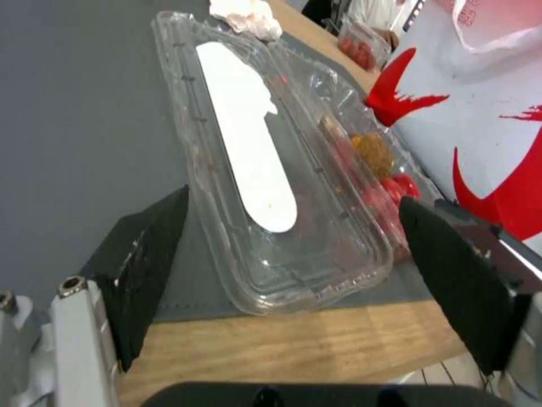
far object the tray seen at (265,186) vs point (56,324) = The tray seen at (265,186)
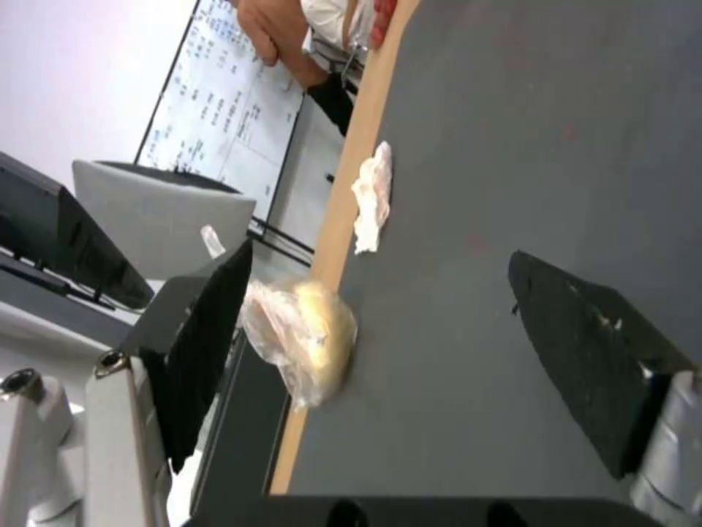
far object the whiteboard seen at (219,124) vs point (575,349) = The whiteboard seen at (219,124)
